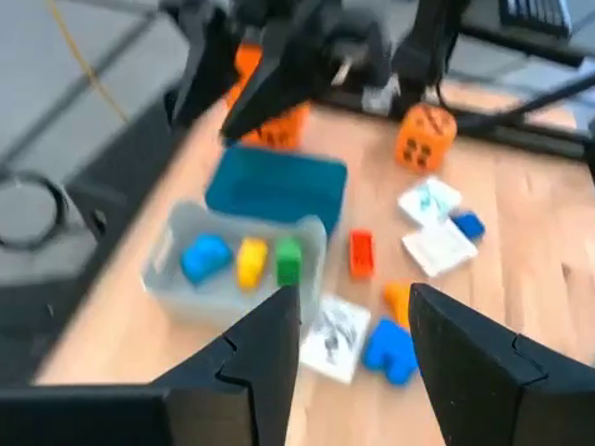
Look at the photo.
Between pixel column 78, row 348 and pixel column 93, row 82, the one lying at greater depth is pixel column 93, row 82.
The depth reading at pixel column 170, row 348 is 18.8 in.
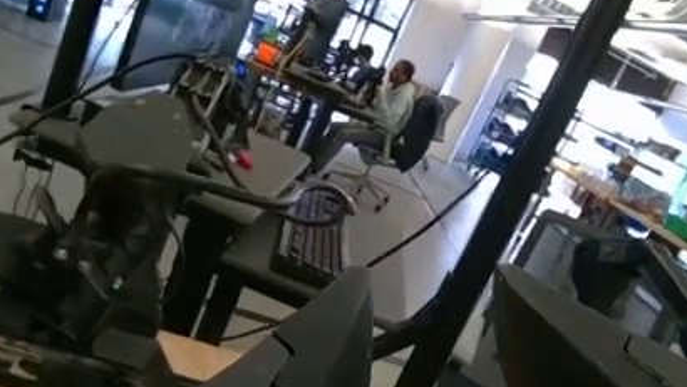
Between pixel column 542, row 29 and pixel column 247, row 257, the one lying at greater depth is pixel column 542, row 29.
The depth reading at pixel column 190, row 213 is 38.4 in.
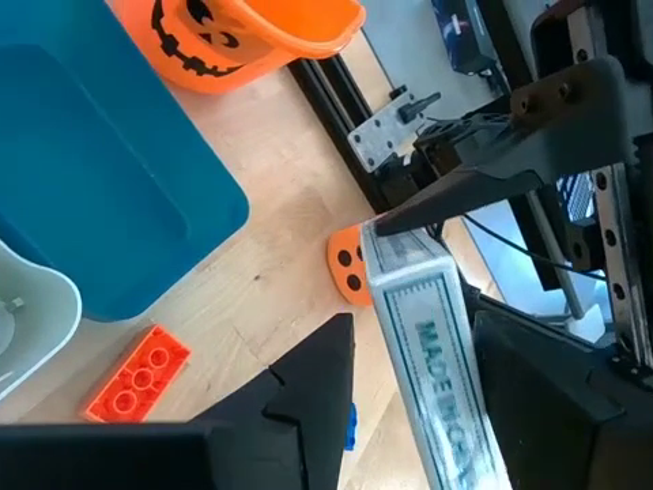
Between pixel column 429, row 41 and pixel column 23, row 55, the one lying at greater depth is pixel column 429, row 41.
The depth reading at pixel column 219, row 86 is 14.7 in.
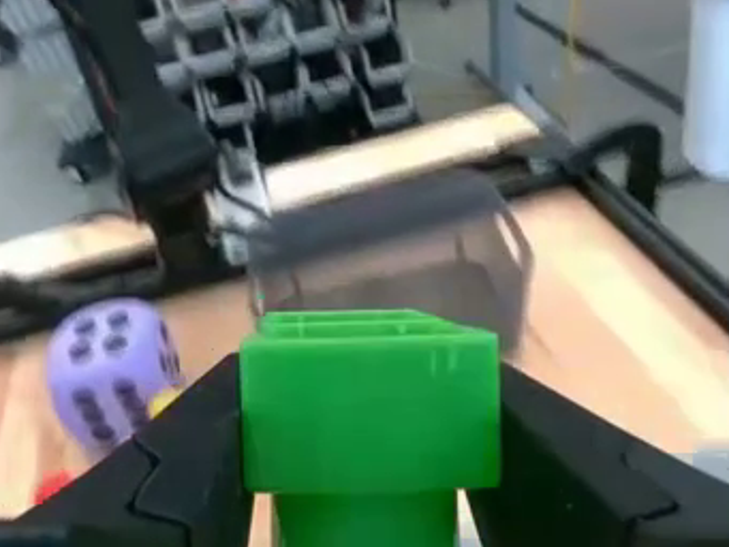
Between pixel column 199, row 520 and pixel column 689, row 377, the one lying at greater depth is pixel column 689, row 377.
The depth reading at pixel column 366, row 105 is 88.9 in.
